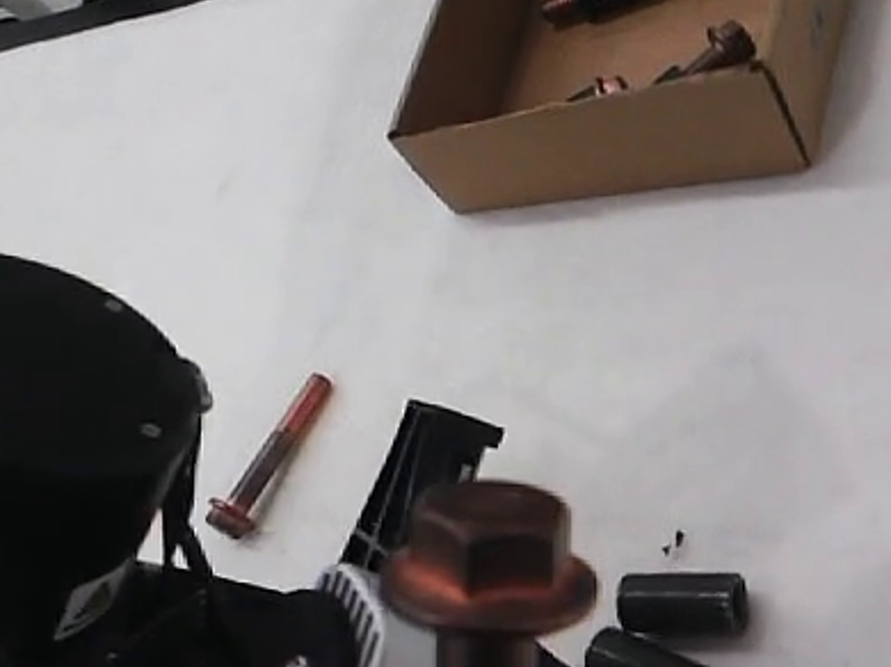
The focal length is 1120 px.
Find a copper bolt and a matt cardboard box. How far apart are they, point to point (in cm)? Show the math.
Copper bolt: pixel (229, 512), depth ≈ 41.5 cm
Matt cardboard box: pixel (490, 129), depth ≈ 38.7 cm
Offset in the image plane ≈ 16.5 cm
Depth offset = 41.5 - 38.7 = 2.8 cm
Distance = √(offset in the image plane² + depth offset²) = √(16.5² + 2.8²) = 16.7 cm
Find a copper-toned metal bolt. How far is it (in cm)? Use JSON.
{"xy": [490, 574], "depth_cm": 8.9}
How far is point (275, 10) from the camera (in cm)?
58.2
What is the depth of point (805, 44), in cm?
35.6
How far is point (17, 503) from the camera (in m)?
0.169
